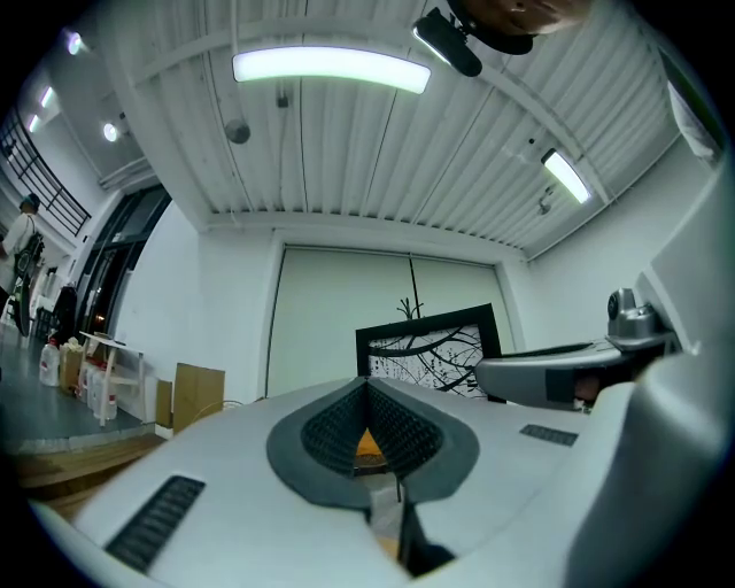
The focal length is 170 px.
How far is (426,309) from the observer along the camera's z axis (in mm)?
2208

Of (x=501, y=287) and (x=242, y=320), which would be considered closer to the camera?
(x=242, y=320)

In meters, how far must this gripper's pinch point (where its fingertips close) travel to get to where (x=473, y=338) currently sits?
0.09

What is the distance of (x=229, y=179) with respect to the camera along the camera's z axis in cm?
144.8

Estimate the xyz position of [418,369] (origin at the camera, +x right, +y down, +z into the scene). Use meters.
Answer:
(0.053, 0.074, 0.159)

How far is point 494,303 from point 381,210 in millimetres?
2305

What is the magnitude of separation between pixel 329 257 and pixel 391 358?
2179mm

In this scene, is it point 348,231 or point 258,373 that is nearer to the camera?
point 258,373

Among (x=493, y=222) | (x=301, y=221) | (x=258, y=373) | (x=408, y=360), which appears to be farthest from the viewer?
(x=493, y=222)

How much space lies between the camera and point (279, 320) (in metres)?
1.81

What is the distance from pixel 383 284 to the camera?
2226 mm

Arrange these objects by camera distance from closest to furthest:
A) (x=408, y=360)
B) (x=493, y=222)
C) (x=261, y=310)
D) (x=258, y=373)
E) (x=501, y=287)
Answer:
1. (x=408, y=360)
2. (x=258, y=373)
3. (x=261, y=310)
4. (x=493, y=222)
5. (x=501, y=287)

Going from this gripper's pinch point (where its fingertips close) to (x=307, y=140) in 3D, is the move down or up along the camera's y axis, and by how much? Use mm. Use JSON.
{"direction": "up", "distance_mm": 1467}

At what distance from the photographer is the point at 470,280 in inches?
100.20

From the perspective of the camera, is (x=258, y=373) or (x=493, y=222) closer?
(x=258, y=373)

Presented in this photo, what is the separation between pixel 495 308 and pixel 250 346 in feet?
11.12

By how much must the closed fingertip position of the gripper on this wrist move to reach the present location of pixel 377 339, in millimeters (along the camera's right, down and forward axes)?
(6, 0, 88)

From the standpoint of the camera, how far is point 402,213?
85.53 inches

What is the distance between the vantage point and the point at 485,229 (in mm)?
2378

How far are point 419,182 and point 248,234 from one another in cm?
218.2

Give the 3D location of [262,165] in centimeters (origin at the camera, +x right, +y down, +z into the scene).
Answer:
(-105.7, -132.5, 139.8)

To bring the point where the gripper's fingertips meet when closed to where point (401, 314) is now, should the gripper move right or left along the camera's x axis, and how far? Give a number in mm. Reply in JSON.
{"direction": "right", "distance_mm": 443}

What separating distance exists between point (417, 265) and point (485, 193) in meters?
1.34

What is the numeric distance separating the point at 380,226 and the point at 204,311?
2.33 meters

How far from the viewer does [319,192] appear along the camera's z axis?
1.83 m

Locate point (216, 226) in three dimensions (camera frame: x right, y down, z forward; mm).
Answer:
(-1964, -892, 1802)

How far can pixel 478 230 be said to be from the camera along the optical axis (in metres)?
2.42
